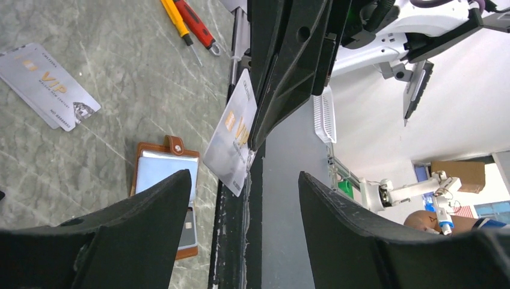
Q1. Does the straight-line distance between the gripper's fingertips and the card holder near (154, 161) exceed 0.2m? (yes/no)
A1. Yes

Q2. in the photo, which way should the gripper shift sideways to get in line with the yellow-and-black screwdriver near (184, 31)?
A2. left

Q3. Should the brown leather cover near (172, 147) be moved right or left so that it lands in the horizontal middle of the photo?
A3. right

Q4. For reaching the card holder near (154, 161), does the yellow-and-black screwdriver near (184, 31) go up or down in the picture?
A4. down

